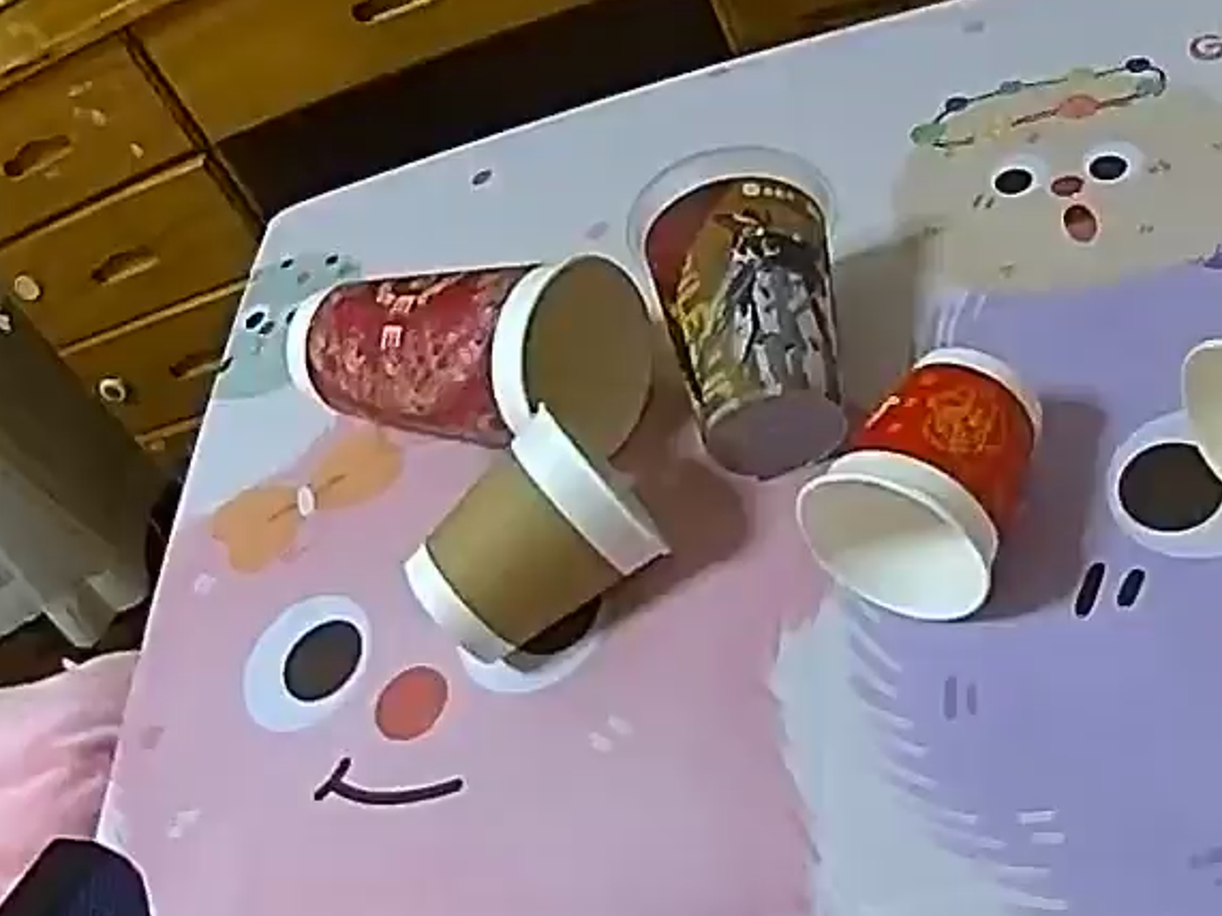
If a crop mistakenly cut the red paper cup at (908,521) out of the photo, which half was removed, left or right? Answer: Right
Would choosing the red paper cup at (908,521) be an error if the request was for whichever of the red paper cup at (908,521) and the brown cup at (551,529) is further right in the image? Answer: No
